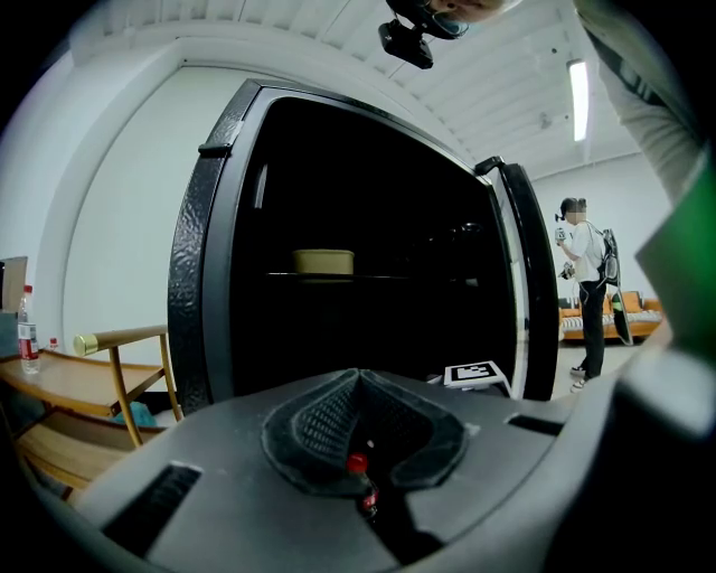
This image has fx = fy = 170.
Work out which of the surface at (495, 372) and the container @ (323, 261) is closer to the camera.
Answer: The surface at (495, 372) is the nearer one.
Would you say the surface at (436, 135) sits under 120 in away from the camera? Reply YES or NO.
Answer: YES
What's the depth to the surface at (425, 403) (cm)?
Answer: That's 6.0 cm.
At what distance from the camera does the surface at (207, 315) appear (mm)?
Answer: Somewhere near 67 mm.
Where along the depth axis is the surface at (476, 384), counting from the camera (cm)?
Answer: Roughly 14.1 cm from the viewpoint.
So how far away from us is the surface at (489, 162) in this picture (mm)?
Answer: Close to 203 mm.
